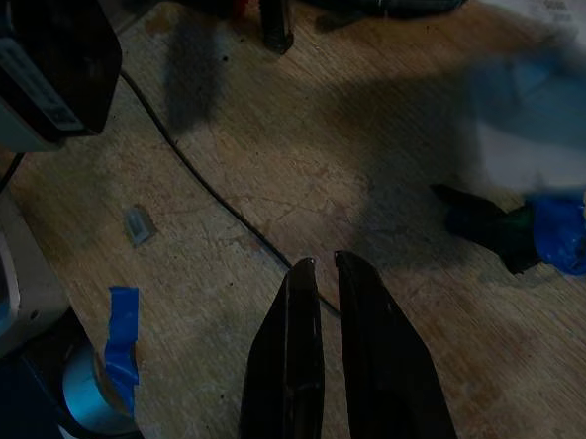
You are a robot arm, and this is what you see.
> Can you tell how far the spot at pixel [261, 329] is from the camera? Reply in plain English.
Around 3.2 in.
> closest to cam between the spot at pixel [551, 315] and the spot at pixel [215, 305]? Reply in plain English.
It looks like the spot at pixel [551, 315] is nearer.
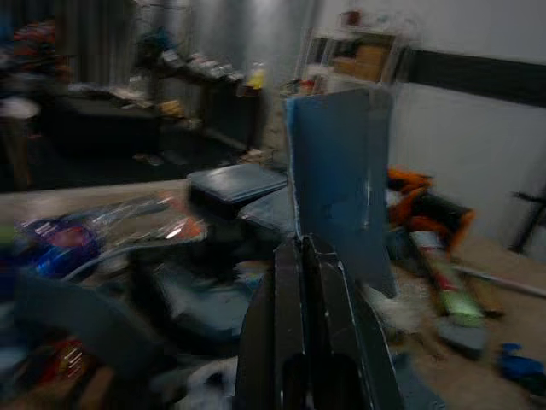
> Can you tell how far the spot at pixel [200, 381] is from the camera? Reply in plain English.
Around 7.2 in.
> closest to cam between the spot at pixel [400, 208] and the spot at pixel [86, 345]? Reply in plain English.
It looks like the spot at pixel [86, 345] is nearer.
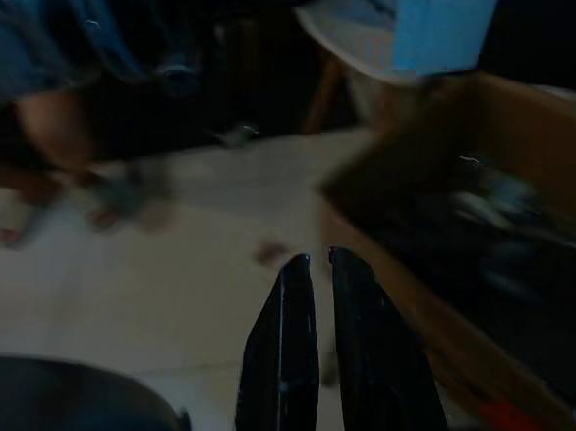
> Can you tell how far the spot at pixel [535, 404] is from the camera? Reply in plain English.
Around 11.3 in.
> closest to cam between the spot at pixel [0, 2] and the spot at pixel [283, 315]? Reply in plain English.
It looks like the spot at pixel [283, 315] is nearer.
